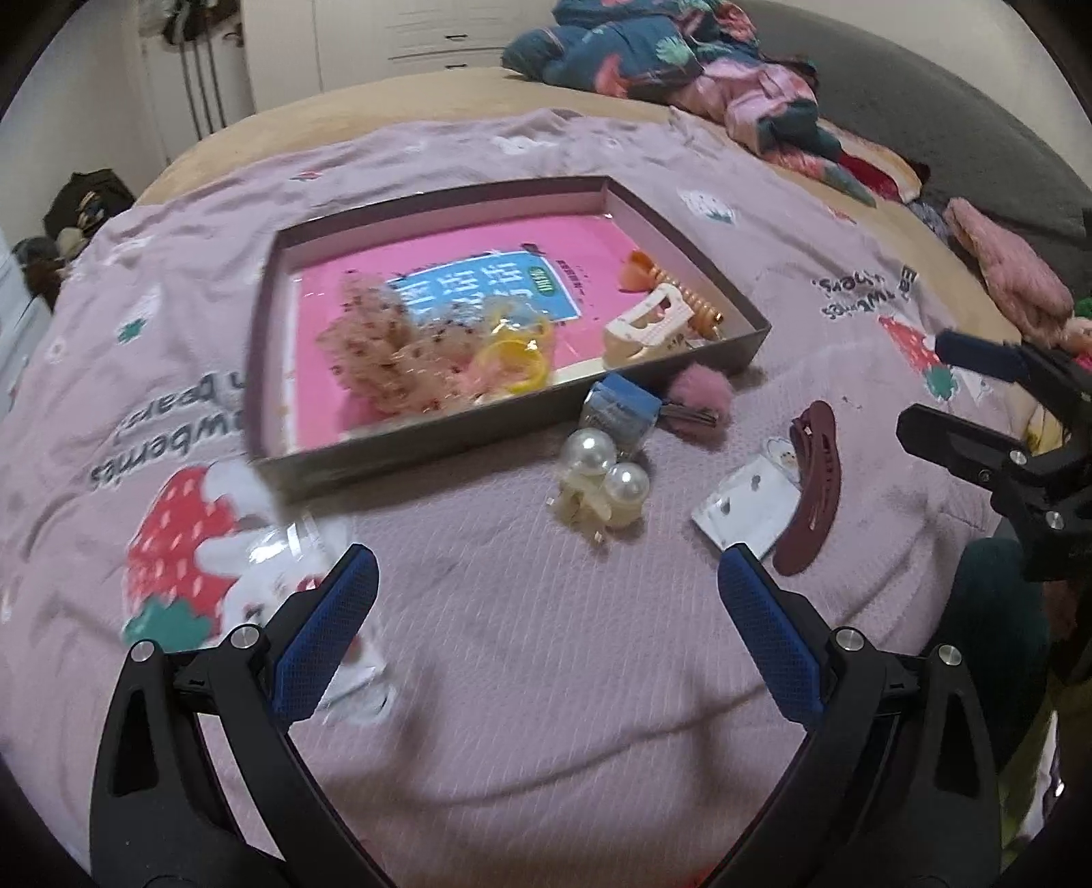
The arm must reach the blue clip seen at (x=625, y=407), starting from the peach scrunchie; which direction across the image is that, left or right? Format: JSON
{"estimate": "right"}
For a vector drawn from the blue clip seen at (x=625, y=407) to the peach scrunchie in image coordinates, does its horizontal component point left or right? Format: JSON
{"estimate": "left"}
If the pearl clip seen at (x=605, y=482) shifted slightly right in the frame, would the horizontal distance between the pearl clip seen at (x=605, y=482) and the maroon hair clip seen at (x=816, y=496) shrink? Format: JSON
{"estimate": "yes"}
